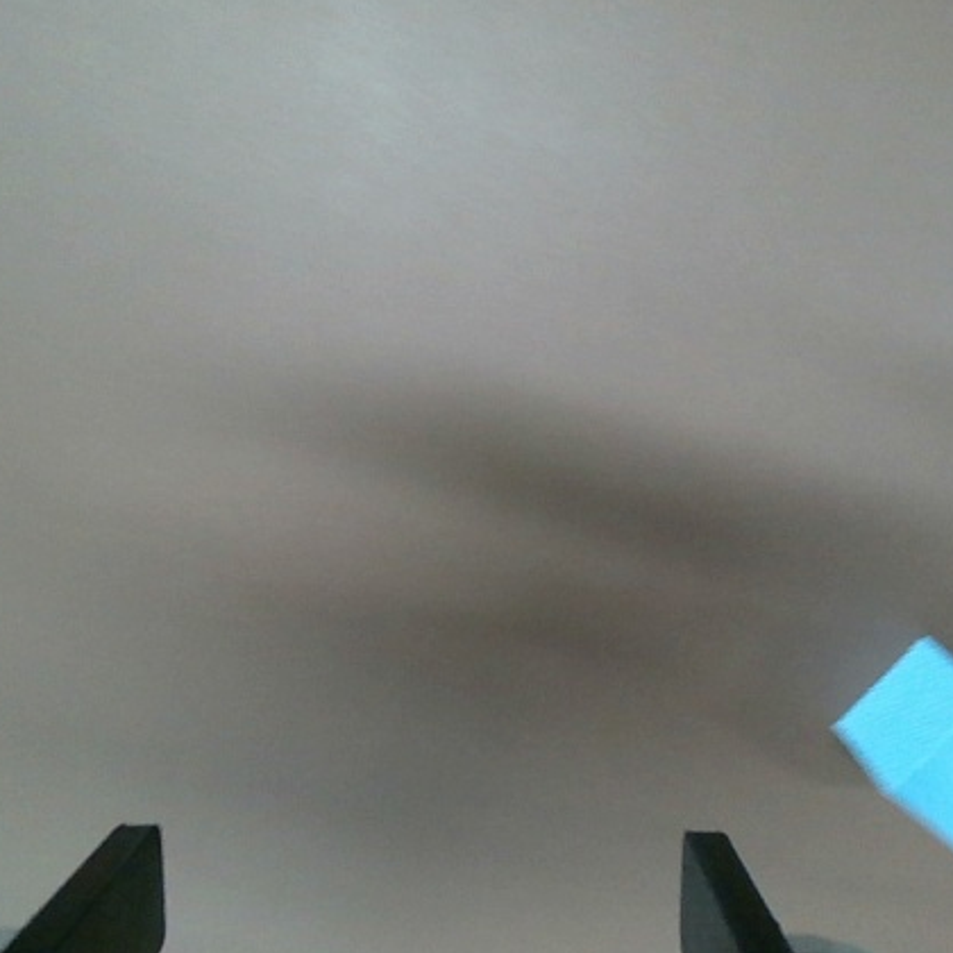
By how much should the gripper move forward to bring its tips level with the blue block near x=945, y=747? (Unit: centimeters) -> about 19.8 cm
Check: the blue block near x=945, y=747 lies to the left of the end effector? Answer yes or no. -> no
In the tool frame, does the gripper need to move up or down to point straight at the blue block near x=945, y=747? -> down
